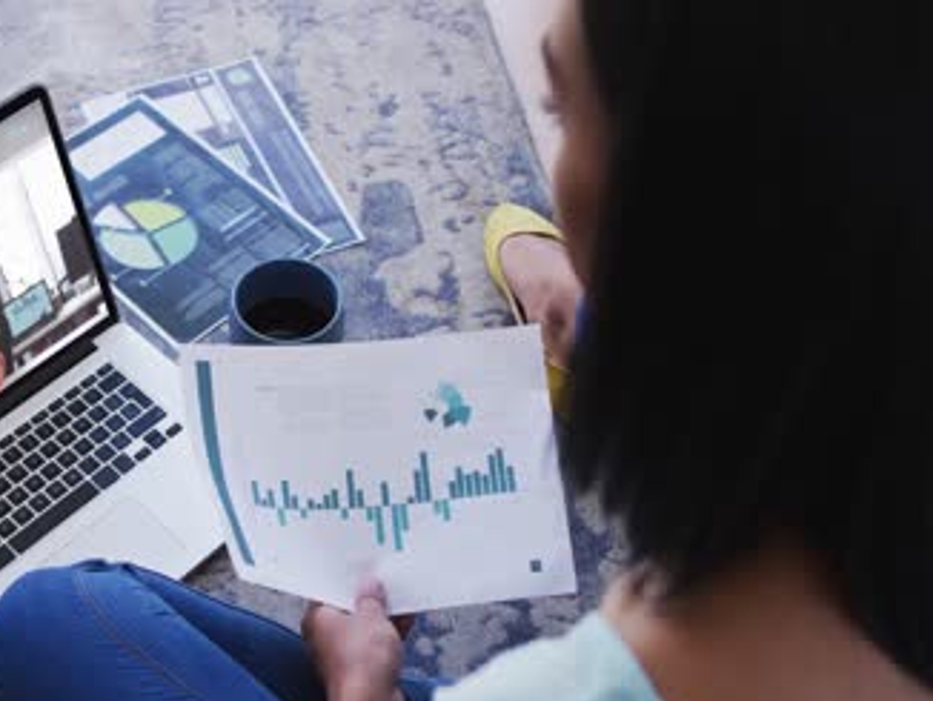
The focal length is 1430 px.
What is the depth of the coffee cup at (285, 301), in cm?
100.1
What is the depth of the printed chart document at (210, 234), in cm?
121.8
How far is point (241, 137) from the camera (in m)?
1.295
